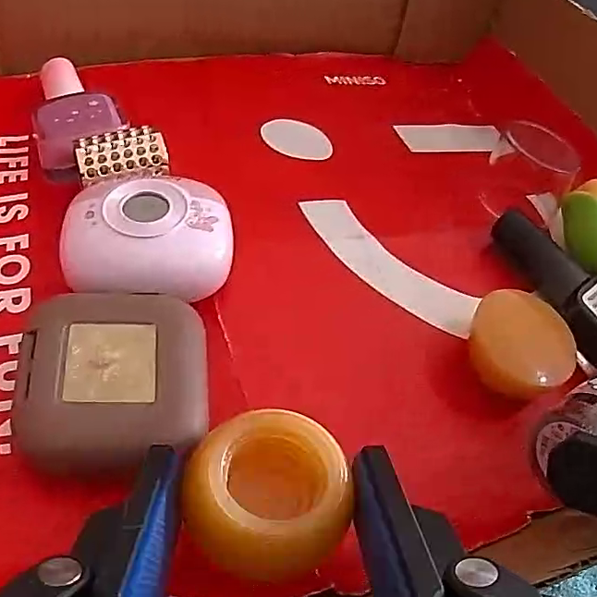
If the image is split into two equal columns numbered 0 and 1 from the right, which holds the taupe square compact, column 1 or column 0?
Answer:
Column 1
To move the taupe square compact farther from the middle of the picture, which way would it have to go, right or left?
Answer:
Left
